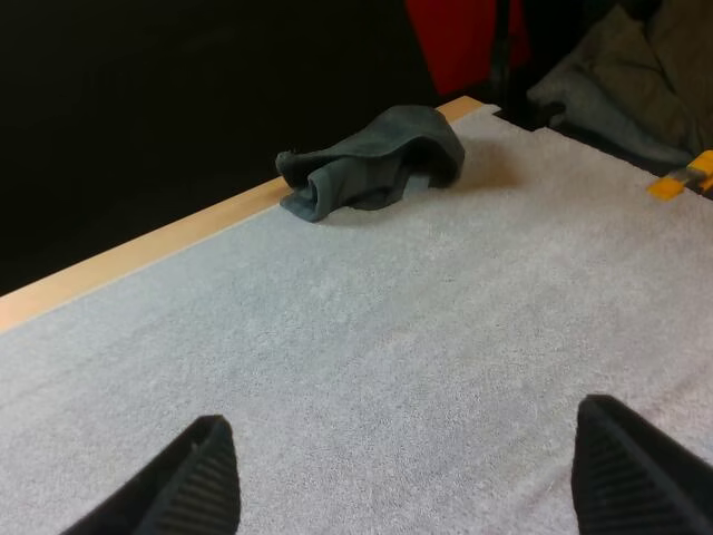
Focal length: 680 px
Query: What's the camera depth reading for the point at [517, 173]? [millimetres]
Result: 781mm.
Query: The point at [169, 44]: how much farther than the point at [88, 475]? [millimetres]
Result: 266mm.
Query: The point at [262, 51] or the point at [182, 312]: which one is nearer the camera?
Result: The point at [182, 312].
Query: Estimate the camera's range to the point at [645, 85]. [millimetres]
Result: 999mm.
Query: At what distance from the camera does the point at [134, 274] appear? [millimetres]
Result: 670mm.
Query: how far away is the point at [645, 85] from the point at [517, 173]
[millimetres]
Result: 356mm.
